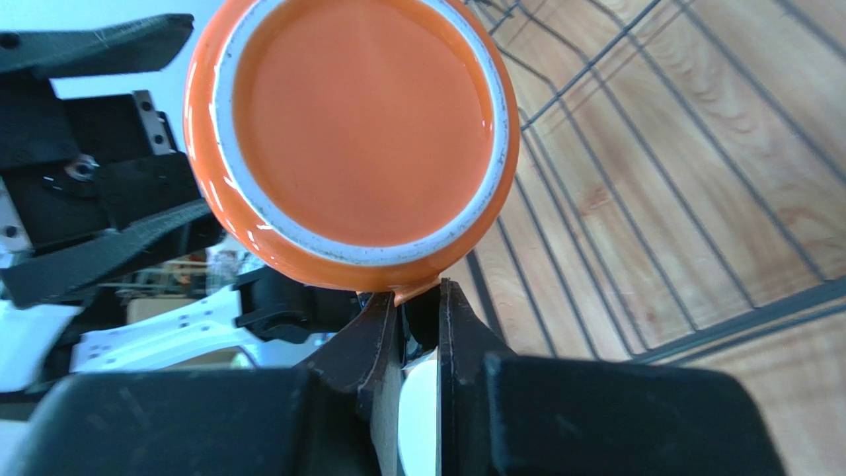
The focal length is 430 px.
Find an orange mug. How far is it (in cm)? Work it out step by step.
Pixel: (353, 126)
Edges: (188, 152), (517, 152)
Size in pixels = 517 - 188 = 329 px
Physical size ~ 7.9 cm
Distance = focal length * physical size / size in pixels = 430 * 7.9 / 329 = 10.3 cm
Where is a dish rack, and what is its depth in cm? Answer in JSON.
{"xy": [683, 160], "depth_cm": 26.8}
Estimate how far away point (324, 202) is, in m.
0.097
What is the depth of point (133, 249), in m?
0.205
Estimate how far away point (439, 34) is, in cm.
10.8
